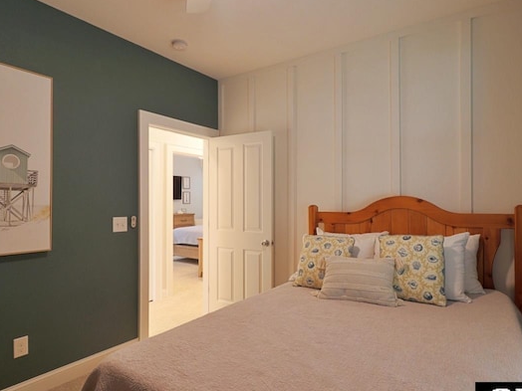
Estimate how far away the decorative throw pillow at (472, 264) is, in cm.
217.8
